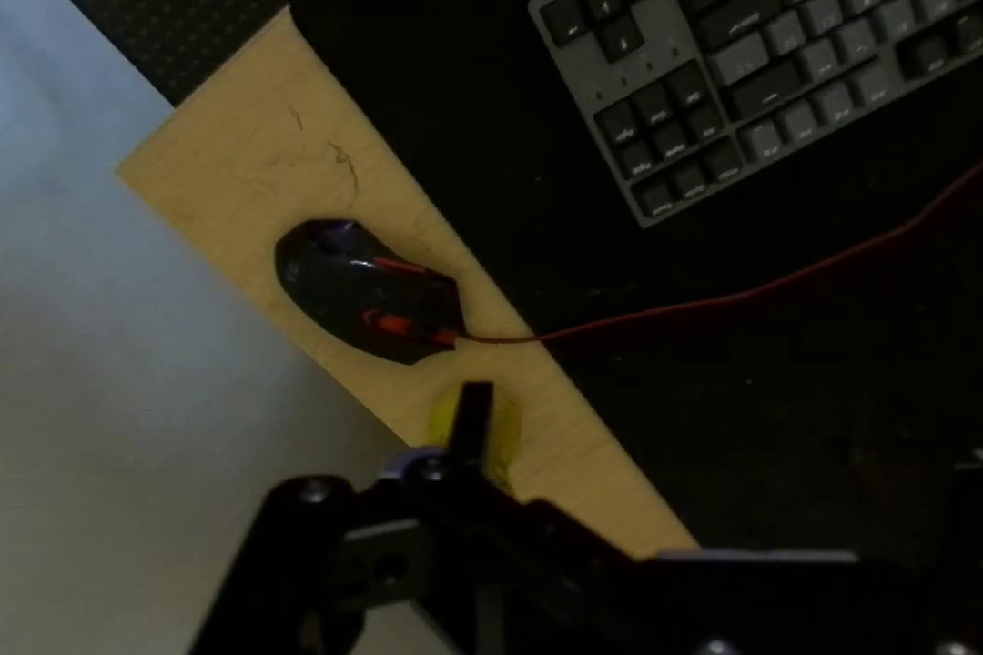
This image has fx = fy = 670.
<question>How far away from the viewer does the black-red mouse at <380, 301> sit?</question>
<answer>37.9 centimetres</answer>
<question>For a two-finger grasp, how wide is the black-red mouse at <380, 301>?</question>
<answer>5.9 centimetres</answer>
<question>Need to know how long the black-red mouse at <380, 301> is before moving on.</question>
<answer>11.6 centimetres</answer>
